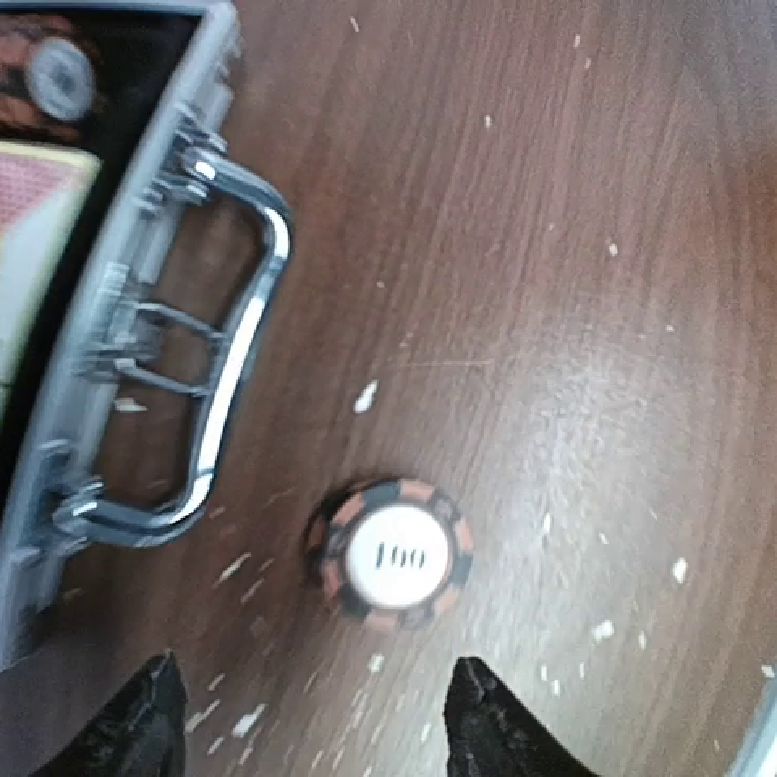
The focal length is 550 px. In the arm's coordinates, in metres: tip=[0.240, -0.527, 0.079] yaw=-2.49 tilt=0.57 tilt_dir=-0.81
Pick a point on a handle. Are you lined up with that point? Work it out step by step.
Handle: at (91, 517)
Spot straight below the gripper: (328, 618)
Gap right in the picture ≈ -0.058 m
Gap up in the picture ≈ 0.029 m
Picture right, in the arm's axes = (cos(yaw), sin(yaw)) = (cos(-2.49), sin(-2.49)) = (-0.795, -0.606)
Picture up, in the arm's axes = (-sin(yaw), cos(yaw)) = (0.606, -0.795)
Move = gap right · picture right + gap up · picture up = -0.058 · (-0.795, -0.606) + 0.029 · (0.606, -0.795) = (0.064, 0.012) m
New position = tip + move = (0.240, -0.527) + (0.064, 0.012) = (0.304, -0.515) m
Distance to move = √(0.064² + 0.012²) = 0.065 m
Lined up (within 0.02 m)? 0.065 ≥ 0.02, so no
